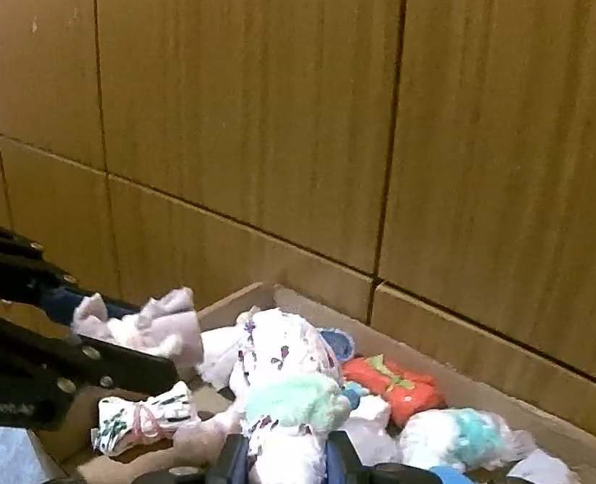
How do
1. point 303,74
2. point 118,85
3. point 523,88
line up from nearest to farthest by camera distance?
point 523,88 < point 303,74 < point 118,85

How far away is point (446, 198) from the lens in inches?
11.92

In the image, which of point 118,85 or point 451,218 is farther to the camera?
point 118,85

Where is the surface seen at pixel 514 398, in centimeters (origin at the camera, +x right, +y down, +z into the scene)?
(13.5, 9.3, 30.8)

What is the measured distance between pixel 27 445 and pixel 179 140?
0.875ft

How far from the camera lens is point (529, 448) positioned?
11.24 inches

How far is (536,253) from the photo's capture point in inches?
10.85

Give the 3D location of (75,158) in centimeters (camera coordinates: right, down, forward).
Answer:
(-24.2, -9.8, 56.1)

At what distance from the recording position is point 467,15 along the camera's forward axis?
0.843 ft

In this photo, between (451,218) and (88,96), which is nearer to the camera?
(451,218)

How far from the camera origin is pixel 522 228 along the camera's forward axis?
276 mm

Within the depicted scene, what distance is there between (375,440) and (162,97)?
31.8 cm

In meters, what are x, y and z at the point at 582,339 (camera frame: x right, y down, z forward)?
(0.158, 0.049, 0.269)

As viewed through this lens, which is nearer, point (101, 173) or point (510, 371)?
point (510, 371)

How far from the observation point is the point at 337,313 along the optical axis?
1.253ft

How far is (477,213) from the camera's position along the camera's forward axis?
0.963 feet

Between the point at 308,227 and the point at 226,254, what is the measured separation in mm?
96

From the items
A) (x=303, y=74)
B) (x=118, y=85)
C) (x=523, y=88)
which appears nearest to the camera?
(x=523, y=88)

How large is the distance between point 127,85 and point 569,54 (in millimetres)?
366

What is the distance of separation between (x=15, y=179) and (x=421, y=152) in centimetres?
61.4

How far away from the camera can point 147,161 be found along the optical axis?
1.569 ft

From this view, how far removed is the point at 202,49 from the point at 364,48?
5.48 inches

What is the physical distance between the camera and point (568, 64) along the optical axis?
23.2 centimetres
